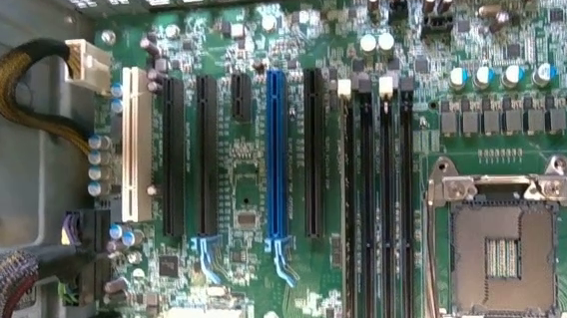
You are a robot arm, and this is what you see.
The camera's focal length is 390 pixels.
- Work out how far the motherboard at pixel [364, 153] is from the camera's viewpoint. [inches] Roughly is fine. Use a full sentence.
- The camera sees the motherboard at pixel [364, 153] at a depth of 8 inches.
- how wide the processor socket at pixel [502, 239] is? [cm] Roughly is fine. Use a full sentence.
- Width-wise, the processor socket at pixel [502, 239] comes in at 5 centimeters.
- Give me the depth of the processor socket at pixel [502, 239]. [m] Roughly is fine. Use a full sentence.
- The camera is separated from the processor socket at pixel [502, 239] by 0.20 meters.
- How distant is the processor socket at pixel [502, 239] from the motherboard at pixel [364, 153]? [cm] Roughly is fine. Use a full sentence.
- The processor socket at pixel [502, 239] lies at a distance from the motherboard at pixel [364, 153] of about 8 centimeters.
